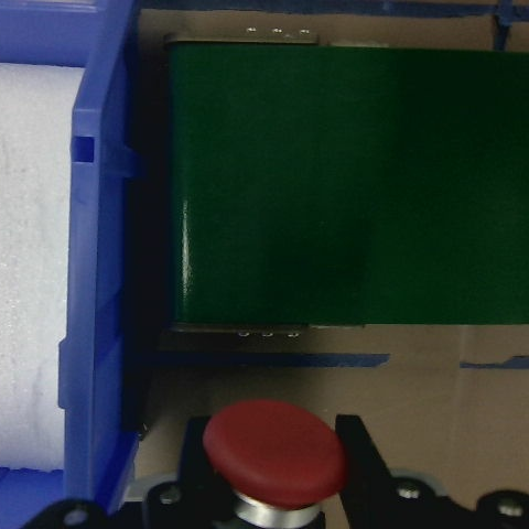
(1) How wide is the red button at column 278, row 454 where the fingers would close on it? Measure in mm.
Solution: 38mm
